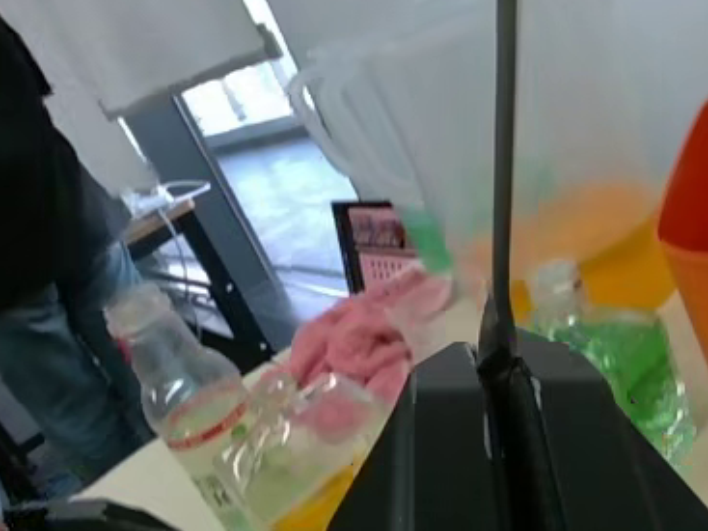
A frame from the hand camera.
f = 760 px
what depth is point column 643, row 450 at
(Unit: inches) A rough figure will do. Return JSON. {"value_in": 3}
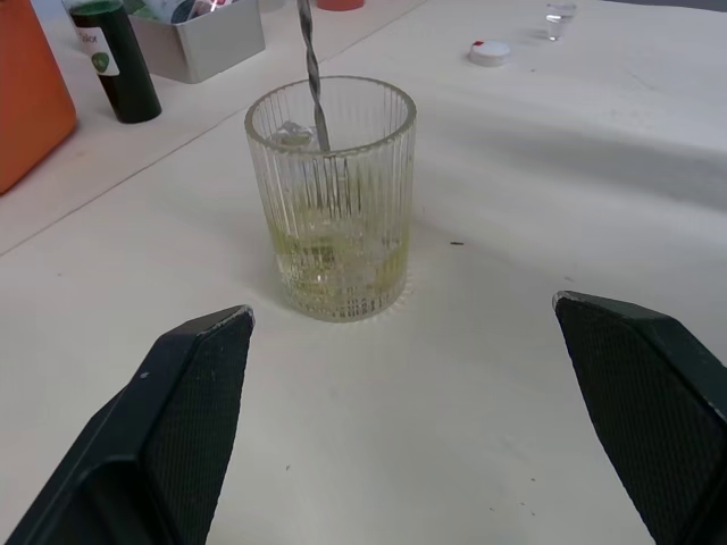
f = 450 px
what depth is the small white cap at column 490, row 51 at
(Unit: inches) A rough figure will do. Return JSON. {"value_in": 17}
